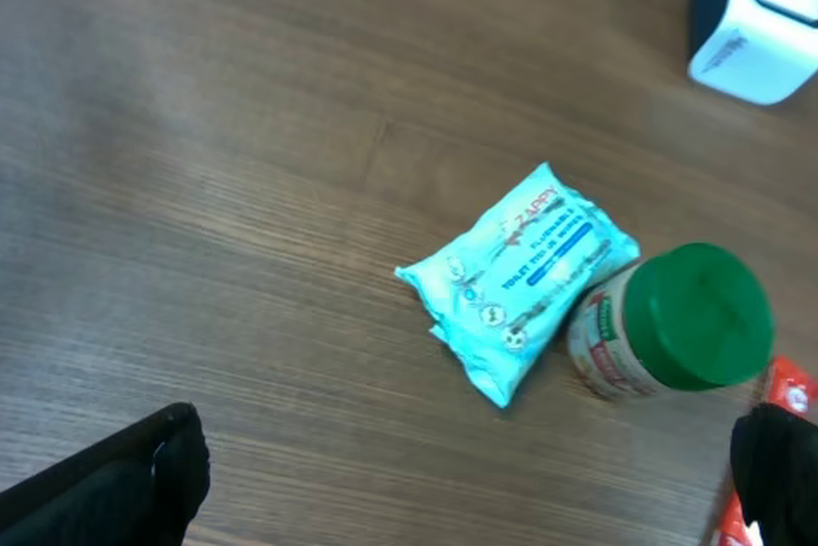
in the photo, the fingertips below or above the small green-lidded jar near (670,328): Below
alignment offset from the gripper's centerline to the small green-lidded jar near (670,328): Right by 8 cm; down by 7 cm
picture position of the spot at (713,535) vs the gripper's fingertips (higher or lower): Lower
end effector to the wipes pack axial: 18 cm
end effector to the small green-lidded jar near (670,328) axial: 13 cm
